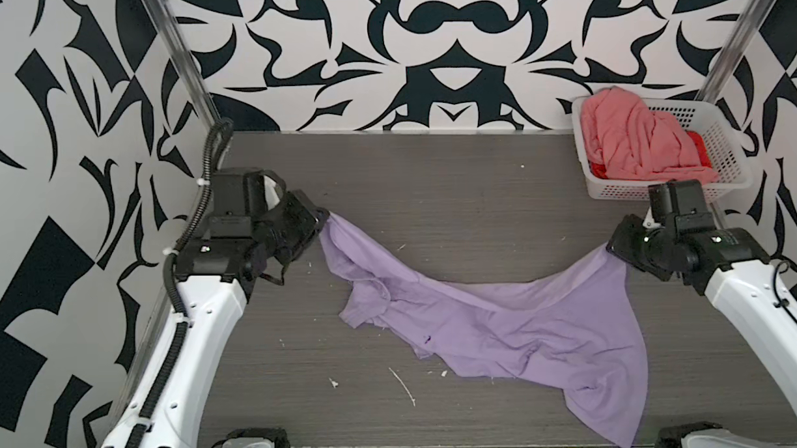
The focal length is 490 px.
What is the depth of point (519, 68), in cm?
113.2
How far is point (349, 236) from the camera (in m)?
0.83
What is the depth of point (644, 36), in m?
1.07
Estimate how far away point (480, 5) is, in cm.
101.4
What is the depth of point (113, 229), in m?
0.88
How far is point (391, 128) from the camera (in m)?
1.27
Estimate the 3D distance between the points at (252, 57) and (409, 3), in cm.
38.1
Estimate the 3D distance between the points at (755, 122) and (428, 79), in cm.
71.1
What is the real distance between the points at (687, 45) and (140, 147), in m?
1.18
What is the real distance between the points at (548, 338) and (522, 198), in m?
0.32
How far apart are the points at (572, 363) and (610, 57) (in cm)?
68.4
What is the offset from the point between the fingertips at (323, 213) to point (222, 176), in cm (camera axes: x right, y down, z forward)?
-7.1, -5.6, -22.0
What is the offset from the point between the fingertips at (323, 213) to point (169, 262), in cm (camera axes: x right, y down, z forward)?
-11.5, 3.9, -25.4
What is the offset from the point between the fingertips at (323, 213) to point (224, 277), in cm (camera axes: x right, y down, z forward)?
-4.3, 5.1, -27.9
